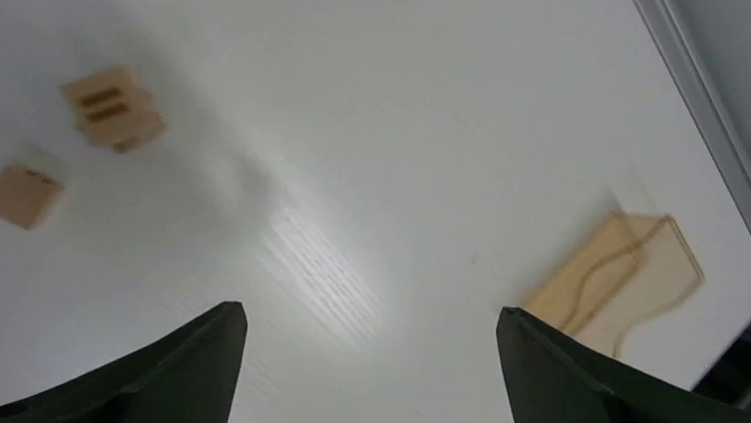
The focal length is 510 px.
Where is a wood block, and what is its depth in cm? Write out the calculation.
Location: (24, 194)
Endpoints: (10, 220), (35, 170)
Size in pixels = sqrt((35 - 10)^2 + (220 - 170)^2) = 56 px
Actual size ≈ 3.3 cm
Depth = focal length * actual size / size in pixels = 510 * 3.3 / 56 = 30.1 cm
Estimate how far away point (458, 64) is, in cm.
41.5
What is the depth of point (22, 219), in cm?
30.6
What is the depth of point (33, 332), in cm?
34.3
